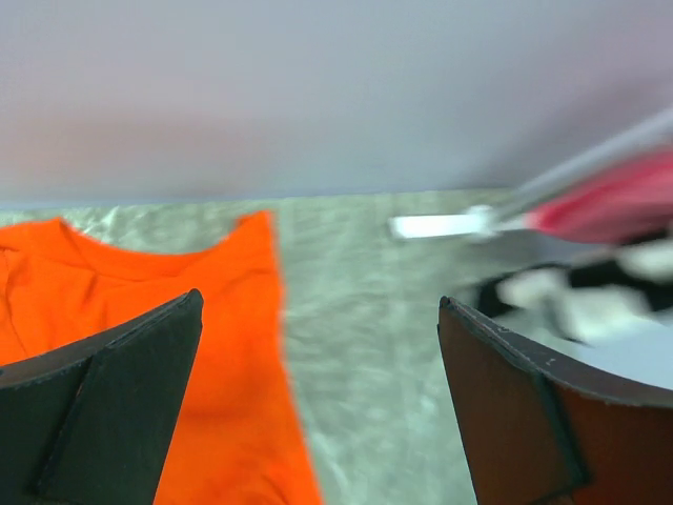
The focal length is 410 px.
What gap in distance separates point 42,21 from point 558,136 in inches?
22.31

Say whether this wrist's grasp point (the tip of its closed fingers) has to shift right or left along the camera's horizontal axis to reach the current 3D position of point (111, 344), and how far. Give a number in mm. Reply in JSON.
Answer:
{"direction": "left", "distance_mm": 46}

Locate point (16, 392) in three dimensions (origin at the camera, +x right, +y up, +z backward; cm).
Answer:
(-5.0, -2.2, -6.4)

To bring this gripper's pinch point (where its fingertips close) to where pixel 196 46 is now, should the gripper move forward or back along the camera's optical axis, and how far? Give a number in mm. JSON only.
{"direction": "forward", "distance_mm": 75}

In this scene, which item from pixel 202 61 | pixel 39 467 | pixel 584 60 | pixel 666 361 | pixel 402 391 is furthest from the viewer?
pixel 666 361

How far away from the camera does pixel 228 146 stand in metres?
0.333

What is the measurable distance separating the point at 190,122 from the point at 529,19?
248 mm

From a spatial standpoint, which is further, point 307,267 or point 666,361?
point 666,361

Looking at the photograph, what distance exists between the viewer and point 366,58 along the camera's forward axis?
0.904ft

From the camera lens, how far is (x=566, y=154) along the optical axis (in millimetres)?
640

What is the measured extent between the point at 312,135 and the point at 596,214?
284 mm

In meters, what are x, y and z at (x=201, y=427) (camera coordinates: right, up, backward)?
(-0.108, -0.139, -0.329)

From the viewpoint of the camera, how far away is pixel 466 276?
60.3 centimetres

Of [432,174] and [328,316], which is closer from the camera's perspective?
[328,316]

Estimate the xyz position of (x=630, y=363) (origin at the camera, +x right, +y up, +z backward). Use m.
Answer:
(0.471, -0.172, -0.648)

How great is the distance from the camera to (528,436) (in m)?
0.080

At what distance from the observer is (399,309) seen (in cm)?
50.9

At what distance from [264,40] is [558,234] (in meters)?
0.359

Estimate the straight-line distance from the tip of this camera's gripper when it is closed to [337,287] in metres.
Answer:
0.319

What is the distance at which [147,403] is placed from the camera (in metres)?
0.108

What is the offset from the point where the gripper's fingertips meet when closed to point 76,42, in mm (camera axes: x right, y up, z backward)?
(-121, 122, -51)

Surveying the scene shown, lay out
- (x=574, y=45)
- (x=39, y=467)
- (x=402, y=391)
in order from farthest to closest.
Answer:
1. (x=402, y=391)
2. (x=574, y=45)
3. (x=39, y=467)

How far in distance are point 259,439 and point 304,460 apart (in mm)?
56

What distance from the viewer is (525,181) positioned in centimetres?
73.4

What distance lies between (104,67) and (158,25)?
0.136 ft

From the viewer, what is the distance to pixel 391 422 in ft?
1.472

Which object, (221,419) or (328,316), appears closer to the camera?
(221,419)
